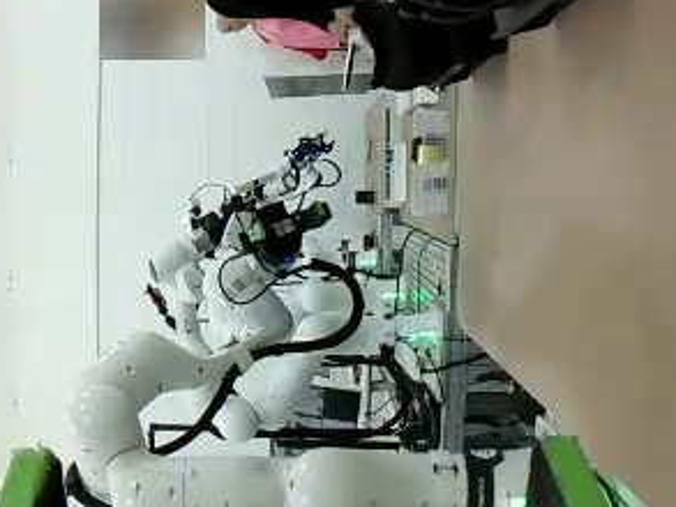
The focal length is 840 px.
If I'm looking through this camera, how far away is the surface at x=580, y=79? Depth: 727 mm.
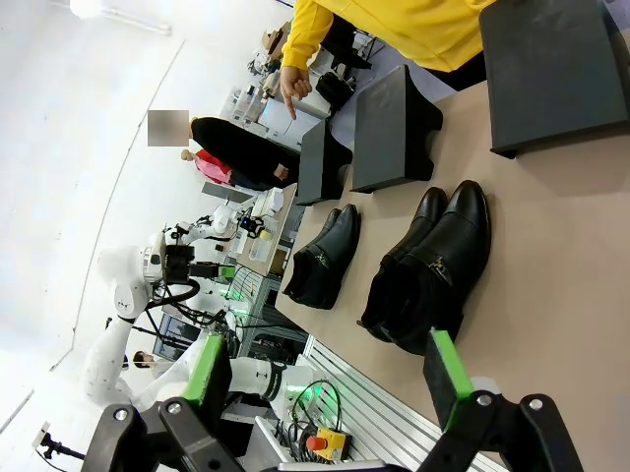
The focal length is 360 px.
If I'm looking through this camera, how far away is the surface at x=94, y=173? Depth: 4184 mm.
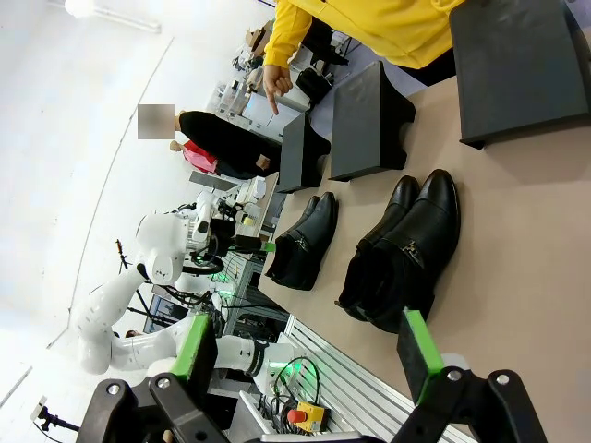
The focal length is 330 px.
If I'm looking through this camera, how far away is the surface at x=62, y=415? Depth: 2456 mm.
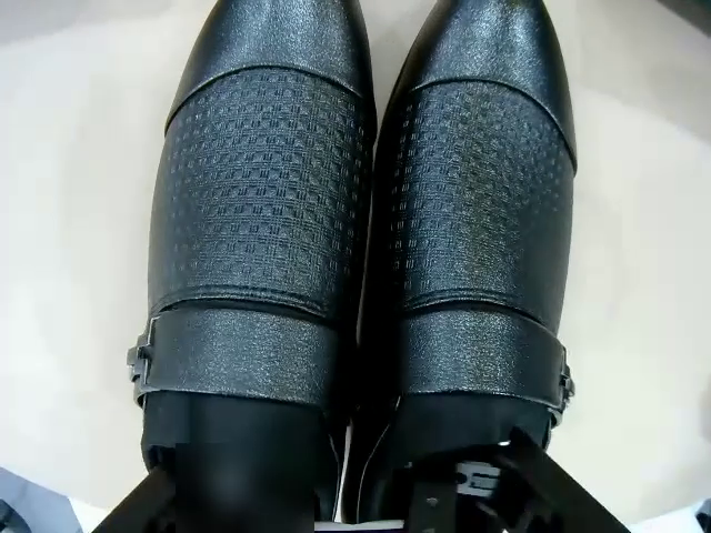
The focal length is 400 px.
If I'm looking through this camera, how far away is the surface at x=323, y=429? Depth: 99 mm.
